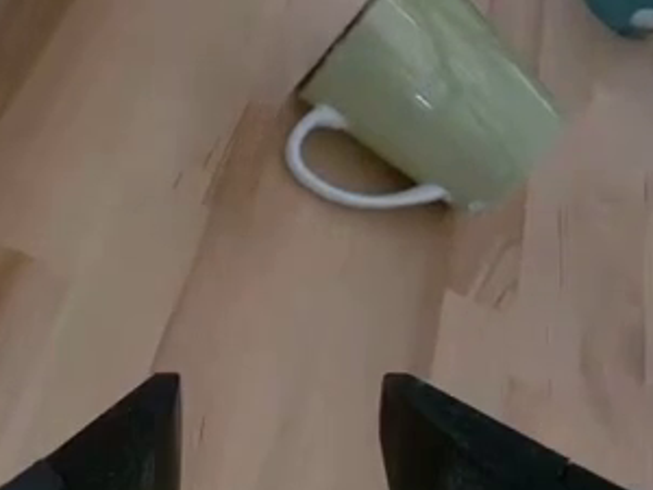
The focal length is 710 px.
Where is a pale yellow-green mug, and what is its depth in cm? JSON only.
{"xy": [414, 86], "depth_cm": 35.0}
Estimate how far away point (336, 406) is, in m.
0.348
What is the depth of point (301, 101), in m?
0.416
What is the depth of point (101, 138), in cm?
36.3
